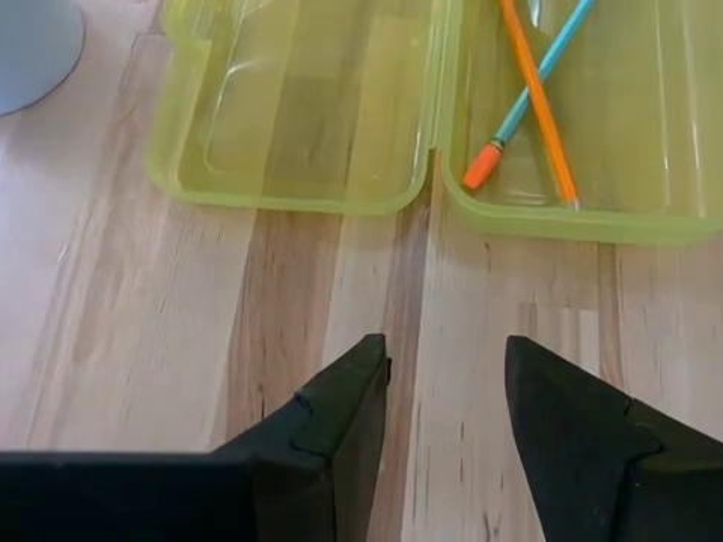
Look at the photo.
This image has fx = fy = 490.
To centre the blue-green pencil at (562,39) by extending the frame, which side should I extend, right or left? Right
Nudging the orange pencil at (536,104) so it sits further from the image's vertical centre line means moving it which way, right or left? Right
Measuring x from the photo's centre, increasing to the left, is the orange pencil at (536,104)'s horizontal error negative or positive? Negative
